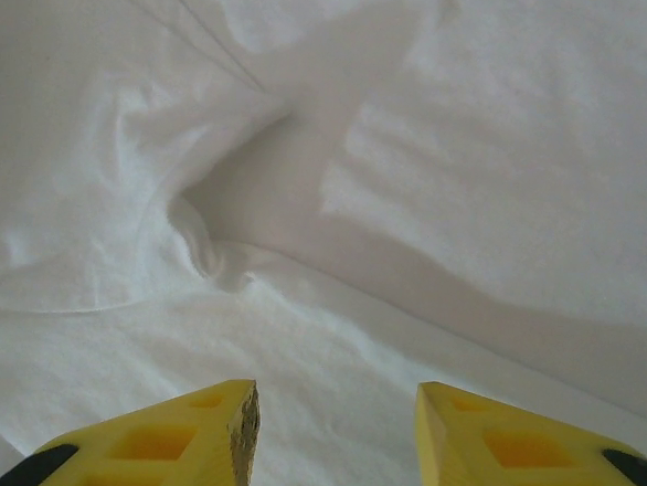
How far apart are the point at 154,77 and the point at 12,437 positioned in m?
0.16

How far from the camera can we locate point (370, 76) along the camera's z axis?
0.14 m

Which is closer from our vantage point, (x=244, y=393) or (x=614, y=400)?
(x=244, y=393)

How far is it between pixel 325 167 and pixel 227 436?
0.308 feet

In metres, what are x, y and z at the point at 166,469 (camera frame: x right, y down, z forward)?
(-0.022, 0.031, 0.059)

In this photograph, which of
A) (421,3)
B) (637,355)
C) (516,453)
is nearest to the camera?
(516,453)

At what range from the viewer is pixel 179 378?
0.16 m

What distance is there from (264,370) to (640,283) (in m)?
0.12

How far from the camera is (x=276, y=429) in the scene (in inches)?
5.73

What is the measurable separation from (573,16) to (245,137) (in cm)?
10.6

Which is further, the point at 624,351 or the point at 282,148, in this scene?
the point at 282,148

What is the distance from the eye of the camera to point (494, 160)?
0.13m

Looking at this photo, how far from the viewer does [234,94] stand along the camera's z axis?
15.6 centimetres

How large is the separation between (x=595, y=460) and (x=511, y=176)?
84 mm

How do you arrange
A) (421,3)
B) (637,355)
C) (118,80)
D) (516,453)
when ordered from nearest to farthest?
(516,453), (637,355), (421,3), (118,80)

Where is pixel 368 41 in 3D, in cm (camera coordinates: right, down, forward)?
(1.5, -6.6, 14.1)

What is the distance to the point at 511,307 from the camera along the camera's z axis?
124mm

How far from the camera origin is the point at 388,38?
0.456ft

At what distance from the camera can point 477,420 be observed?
7.2 cm

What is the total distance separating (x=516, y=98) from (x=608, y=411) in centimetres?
9.1

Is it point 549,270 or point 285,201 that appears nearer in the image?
point 549,270

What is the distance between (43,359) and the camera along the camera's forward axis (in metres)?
0.18

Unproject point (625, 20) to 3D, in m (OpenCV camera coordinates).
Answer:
(0.084, -0.062, 0.118)
